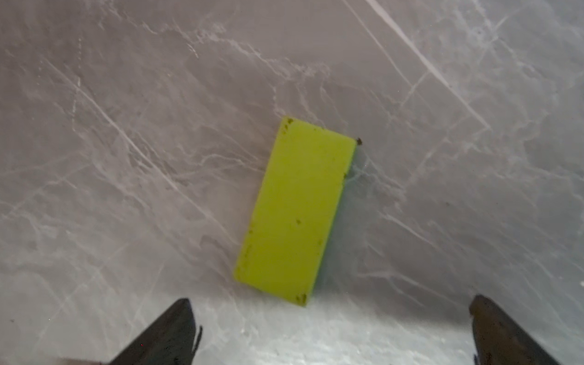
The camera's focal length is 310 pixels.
Tell me the distance from the camera to the surface at (x=70, y=340). No need to be exact. Say it as you would aloud. Answer: Sixteen centimetres.
Which one is less deep in the scene, the surface at (x=528, y=202) or the surface at (x=164, y=56)? Answer: The surface at (x=528, y=202).
Range to the surface at (x=250, y=170)? No need to be exact. Say it as you would aloud. Answer: Fourteen centimetres.
How far is the surface at (x=250, y=170) located from the surface at (x=481, y=198)? No need to be exact. Say it as you would aloud. Answer: Ten centimetres.
